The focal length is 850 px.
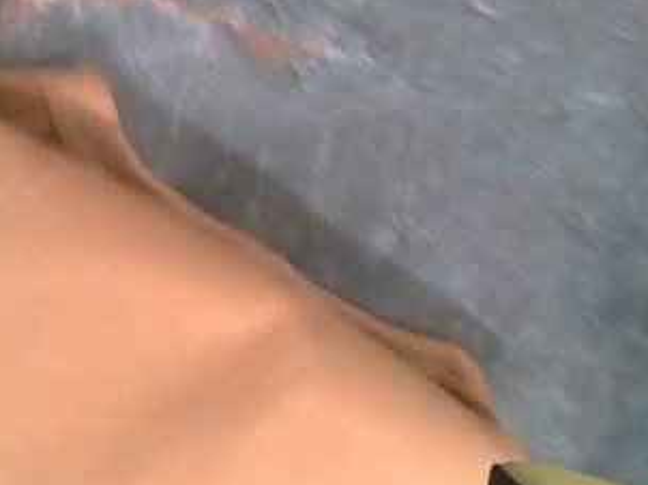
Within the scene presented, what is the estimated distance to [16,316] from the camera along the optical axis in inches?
6.83

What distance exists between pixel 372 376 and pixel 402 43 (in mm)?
88

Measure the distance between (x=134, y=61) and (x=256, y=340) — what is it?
0.072 metres

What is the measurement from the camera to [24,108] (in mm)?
172

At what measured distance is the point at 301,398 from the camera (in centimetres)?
21.7

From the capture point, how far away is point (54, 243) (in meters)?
0.171

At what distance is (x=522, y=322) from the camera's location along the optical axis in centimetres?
30.3

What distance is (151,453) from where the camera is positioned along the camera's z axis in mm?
203

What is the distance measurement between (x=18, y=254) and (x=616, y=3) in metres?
0.195

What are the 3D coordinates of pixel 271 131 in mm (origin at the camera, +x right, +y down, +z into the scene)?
(-14, -28, 217)

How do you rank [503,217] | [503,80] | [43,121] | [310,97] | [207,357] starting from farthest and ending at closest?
1. [503,217]
2. [503,80]
3. [310,97]
4. [207,357]
5. [43,121]

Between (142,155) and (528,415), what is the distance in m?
0.190

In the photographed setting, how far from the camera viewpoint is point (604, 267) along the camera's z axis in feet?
1.032

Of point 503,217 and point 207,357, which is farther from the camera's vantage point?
point 503,217

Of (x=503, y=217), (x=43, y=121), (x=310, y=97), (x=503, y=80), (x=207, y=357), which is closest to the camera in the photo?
(x=43, y=121)

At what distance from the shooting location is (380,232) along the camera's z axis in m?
0.251

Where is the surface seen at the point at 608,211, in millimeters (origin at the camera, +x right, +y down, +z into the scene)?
(94, -11, 304)

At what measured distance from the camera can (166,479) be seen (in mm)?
207

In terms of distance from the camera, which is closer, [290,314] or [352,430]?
[290,314]

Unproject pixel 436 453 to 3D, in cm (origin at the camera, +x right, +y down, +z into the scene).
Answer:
(3.1, 5.9, 25.0)

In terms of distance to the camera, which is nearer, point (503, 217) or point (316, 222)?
point (316, 222)

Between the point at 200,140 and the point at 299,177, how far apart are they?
0.106 ft

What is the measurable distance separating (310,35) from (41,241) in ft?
0.286
